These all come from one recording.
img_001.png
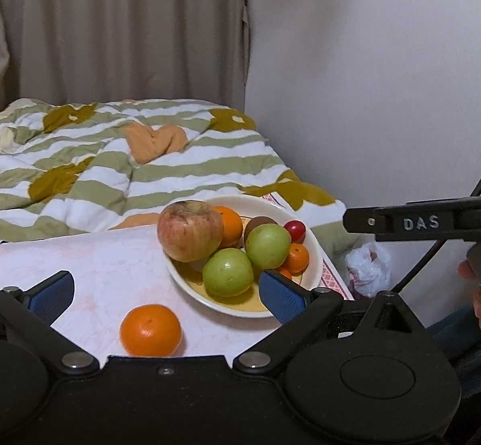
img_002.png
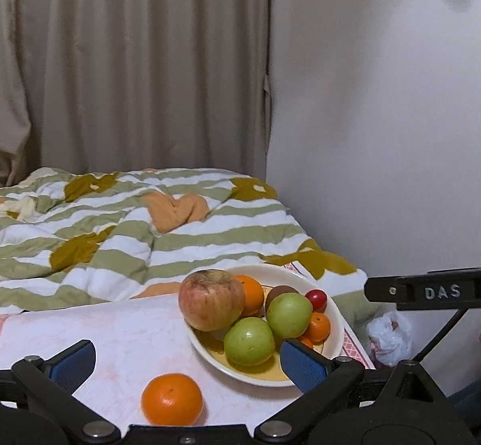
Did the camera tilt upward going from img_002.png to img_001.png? No
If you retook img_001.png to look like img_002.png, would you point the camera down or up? Up
